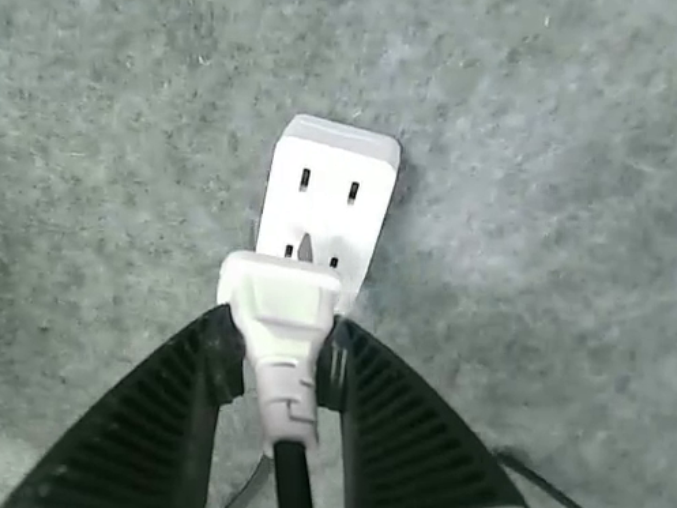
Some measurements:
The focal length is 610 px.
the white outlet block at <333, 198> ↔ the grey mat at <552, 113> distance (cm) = 5.6
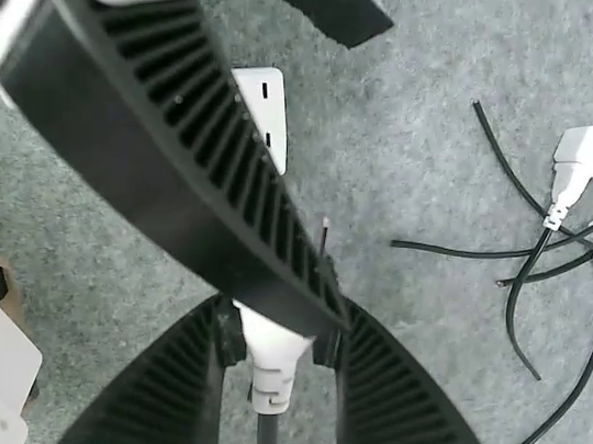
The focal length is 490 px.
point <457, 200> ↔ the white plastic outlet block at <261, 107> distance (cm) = 12.8
